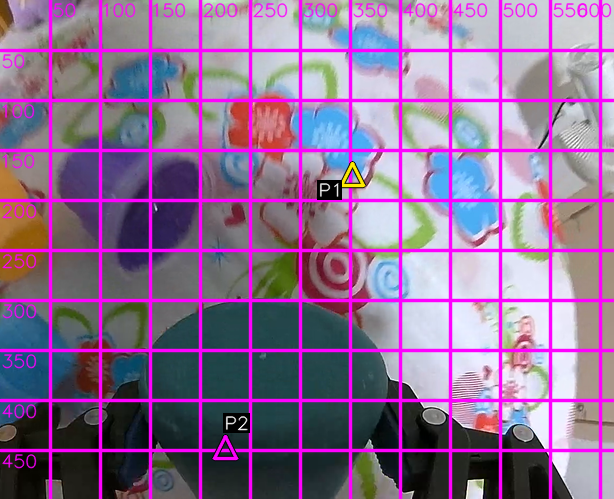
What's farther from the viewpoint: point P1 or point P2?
That would be point P1.
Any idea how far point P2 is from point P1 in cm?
Around 19.7 cm, point to point.
